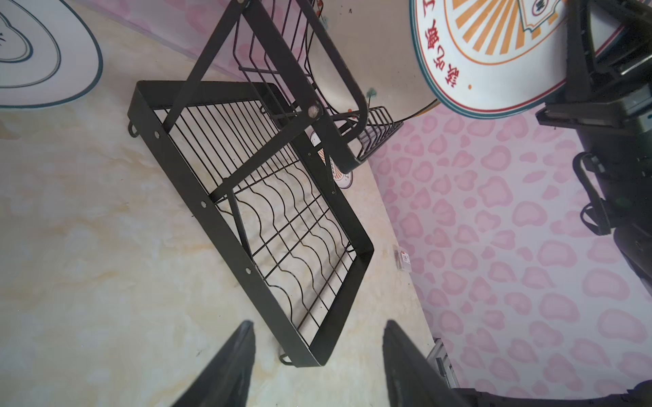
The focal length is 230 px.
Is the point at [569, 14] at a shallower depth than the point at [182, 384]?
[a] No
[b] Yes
[b]
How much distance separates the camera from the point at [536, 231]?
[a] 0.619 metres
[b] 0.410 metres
[a]
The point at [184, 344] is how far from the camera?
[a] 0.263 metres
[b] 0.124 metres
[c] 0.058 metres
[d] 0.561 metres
[a]
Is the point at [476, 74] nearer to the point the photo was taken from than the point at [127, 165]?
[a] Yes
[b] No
[a]
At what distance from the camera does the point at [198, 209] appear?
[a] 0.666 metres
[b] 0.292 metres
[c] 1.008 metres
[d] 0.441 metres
[b]
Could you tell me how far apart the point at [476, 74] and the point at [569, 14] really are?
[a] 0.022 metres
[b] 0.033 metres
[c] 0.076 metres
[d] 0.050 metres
[c]
